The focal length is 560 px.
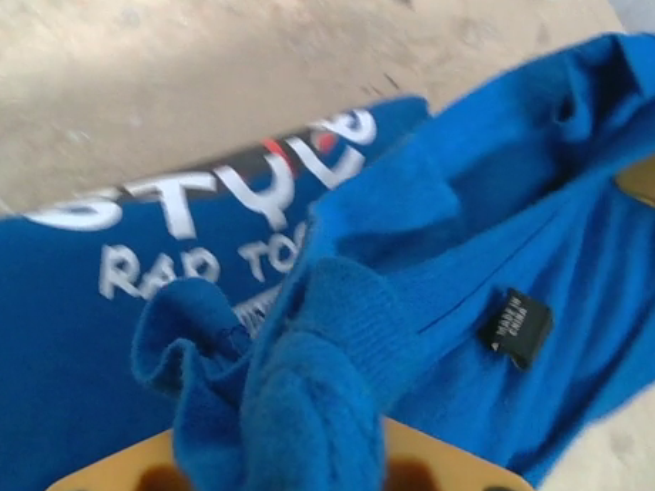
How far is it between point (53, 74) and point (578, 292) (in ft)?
0.678

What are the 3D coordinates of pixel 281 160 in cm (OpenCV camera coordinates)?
(-1.9, -3.4, 21.9)

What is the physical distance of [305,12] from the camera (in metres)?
0.300

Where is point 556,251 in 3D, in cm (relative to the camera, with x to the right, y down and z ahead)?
(7.1, 0.2, 18.1)

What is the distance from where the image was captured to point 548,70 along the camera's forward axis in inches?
6.89

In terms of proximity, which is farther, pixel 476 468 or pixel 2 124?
pixel 2 124

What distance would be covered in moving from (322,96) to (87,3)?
122 mm

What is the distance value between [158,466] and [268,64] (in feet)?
0.771

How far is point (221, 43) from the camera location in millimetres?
260

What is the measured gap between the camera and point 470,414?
16.8 cm

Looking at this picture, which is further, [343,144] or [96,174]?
[343,144]

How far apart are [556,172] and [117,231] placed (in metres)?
0.143

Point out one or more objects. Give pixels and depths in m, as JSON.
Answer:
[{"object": "small dark label", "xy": [514, 325], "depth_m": 0.164}]

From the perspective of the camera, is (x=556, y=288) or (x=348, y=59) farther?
(x=348, y=59)

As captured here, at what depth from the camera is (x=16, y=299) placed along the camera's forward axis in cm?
15.9

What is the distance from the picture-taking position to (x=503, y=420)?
17.7 centimetres

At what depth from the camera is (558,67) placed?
175mm

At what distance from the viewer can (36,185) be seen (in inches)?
7.50
